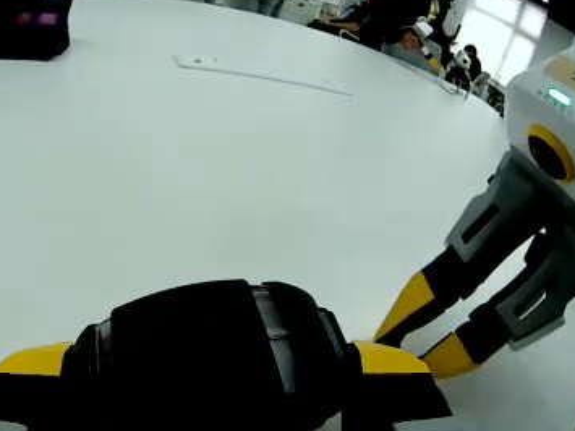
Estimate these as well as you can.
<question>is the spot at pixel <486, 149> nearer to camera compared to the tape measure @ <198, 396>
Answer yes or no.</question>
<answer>No.</answer>
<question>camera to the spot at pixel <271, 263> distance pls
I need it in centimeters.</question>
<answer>21.8 cm.</answer>
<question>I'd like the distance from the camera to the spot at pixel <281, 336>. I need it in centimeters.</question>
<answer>8.8 cm.</answer>
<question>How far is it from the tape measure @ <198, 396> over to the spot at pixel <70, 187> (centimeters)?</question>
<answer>18.4 cm.</answer>
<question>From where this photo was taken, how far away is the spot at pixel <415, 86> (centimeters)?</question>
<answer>96.4 cm.</answer>
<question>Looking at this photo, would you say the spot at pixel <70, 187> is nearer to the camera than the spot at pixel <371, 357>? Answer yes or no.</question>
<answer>No.</answer>
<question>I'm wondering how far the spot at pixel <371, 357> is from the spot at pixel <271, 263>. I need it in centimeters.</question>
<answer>12.5 cm.</answer>
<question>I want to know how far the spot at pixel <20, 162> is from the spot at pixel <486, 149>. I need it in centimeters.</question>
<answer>88.6 cm.</answer>
